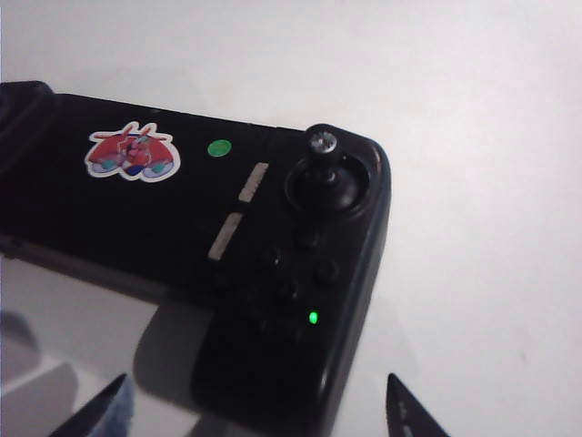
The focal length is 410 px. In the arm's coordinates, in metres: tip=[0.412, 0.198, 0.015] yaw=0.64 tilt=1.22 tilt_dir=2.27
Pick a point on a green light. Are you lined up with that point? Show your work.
Green light: at (219, 147)
Spot straight below the gripper: (268, 393)
Offset right in the image ~ -0.028 m
Offset up in the image ~ 0.100 m
Image right, in the arm's axes = (cos(yaw), sin(yaw)) = (cos(0.64), sin(0.64)) = (0.802, 0.597)
Image up, in the arm's axes = (-sin(yaw), cos(yaw)) = (-0.597, 0.802)
Move = offset right * image right + offset up * image up = -0.028 * (0.802, 0.597) + 0.100 * (-0.597, 0.802) = (-0.082, 0.063) m
New position = tip + move = (0.412, 0.198) + (-0.082, 0.063) = (0.330, 0.261) m
Length of the move = sqrt((-0.082)**2 + 0.063**2) = 0.103 m
Lined up (within 0.02 m)? 0.103 >= 0.02, so no
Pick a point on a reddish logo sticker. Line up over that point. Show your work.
Reddish logo sticker: at (132, 152)
Spot straight below the gripper: (268, 393)
Offset right in the image ~ -0.067 m
Offset up in the image ~ 0.101 m
Image right, in the arm's axes = (cos(yaw), sin(yaw)) = (cos(0.64), sin(0.64)) = (0.802, 0.597)
Image up, in the arm's axes = (-sin(yaw), cos(yaw)) = (-0.597, 0.802)
Move = offset right * image right + offset up * image up = -0.067 * (0.802, 0.597) + 0.101 * (-0.597, 0.802) = (-0.114, 0.041) m
New position = tip + move = (0.412, 0.198) + (-0.114, 0.041) = (0.298, 0.239) m
Length of the move = sqrt((-0.114)**2 + 0.041**2) = 0.121 m
Lined up before the move (within 0.02 m)? 0.121 >= 0.02, so no
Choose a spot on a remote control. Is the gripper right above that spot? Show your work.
Remote control: at (255, 223)
Spot straight below the gripper: (268, 393)
Offset right in the image ~ -0.008 m
Offset up in the image ~ 0.055 m
Image right, in the arm's axes = (cos(yaw), sin(yaw)) = (cos(0.64), sin(0.64)) = (0.802, 0.597)
Image up, in the arm's axes = (-sin(yaw), cos(yaw)) = (-0.597, 0.802)
Move = offset right * image right + offset up * image up = -0.008 * (0.802, 0.597) + 0.055 * (-0.597, 0.802) = (-0.039, 0.039) m
New position = tip + move = (0.412, 0.198) + (-0.039, 0.039) = (0.373, 0.237) m
Length of the move = sqrt((-0.039)**2 + 0.039**2) = 0.055 m
Lined up (within 0.02 m)? 0.055 >= 0.02, so no
